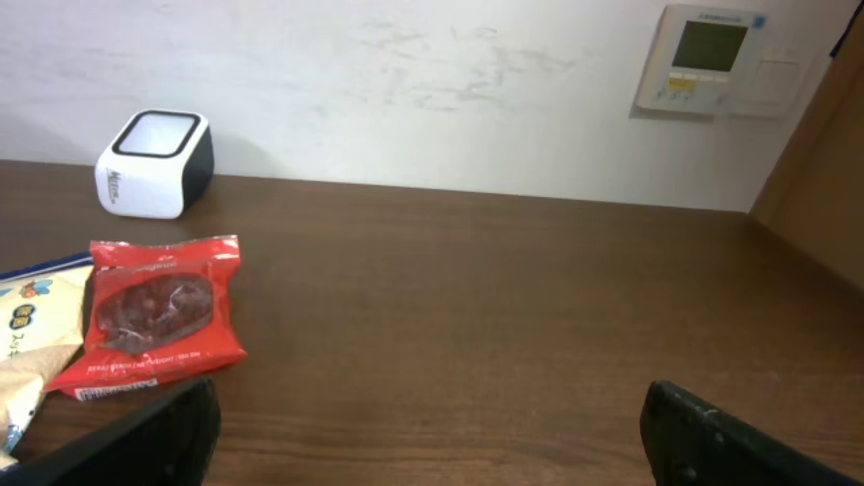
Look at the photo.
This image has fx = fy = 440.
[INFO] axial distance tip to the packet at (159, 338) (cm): 16.6
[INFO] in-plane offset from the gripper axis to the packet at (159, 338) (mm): left by 181, down by 109
